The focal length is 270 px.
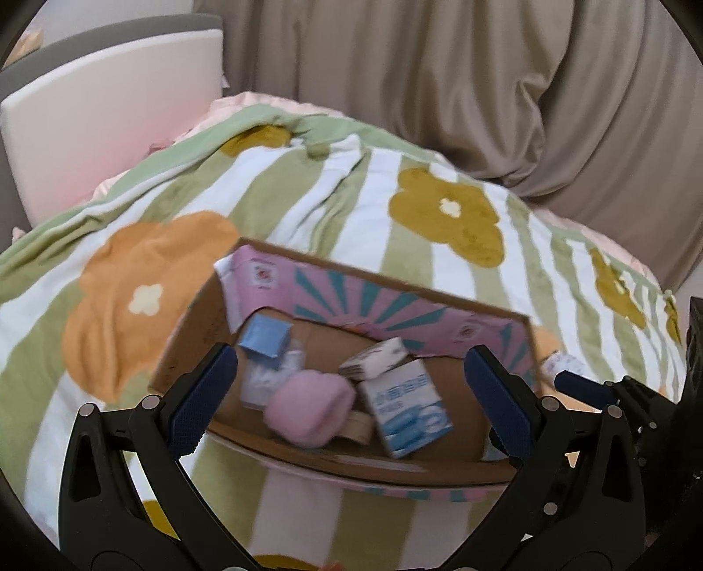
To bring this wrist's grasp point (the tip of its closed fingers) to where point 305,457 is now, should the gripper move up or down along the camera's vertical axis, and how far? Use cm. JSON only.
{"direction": "down", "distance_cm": 8.4}

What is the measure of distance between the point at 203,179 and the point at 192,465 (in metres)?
0.371

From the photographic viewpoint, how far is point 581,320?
38.9cm

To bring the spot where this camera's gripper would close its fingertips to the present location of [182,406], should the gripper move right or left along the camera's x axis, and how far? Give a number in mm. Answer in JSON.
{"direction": "left", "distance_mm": 52}

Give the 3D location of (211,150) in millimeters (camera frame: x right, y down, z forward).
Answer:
(-226, -190, 363)

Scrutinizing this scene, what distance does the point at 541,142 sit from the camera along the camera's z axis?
0.544 m

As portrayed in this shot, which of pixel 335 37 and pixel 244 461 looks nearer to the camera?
pixel 244 461

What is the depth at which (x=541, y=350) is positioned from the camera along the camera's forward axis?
32.5 centimetres

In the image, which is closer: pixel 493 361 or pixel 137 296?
pixel 493 361

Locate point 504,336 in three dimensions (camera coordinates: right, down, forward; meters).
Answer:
(0.168, 0.074, 0.260)

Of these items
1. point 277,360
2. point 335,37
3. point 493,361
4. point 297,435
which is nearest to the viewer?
point 493,361

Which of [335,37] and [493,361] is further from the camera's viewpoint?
[335,37]

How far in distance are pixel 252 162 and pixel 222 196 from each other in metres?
0.075

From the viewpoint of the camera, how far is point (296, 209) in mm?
363

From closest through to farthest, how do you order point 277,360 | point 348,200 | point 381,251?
point 277,360
point 381,251
point 348,200

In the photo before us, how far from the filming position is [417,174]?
57.6 centimetres

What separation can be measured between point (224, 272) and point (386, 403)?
0.635 ft

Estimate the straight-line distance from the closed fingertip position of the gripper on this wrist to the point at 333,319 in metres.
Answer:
0.170

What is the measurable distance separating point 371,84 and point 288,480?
0.851 meters

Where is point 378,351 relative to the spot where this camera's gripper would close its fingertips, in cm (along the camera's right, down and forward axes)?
(2.4, 3.9, 10.6)

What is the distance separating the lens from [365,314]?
28.1cm

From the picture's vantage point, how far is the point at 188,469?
170mm

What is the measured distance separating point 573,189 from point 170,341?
1056mm

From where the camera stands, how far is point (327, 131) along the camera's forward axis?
1.877ft

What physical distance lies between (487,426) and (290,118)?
611 mm

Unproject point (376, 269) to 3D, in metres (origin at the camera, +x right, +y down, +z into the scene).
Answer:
(0.031, 0.000, 0.357)

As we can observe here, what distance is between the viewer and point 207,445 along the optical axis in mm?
192
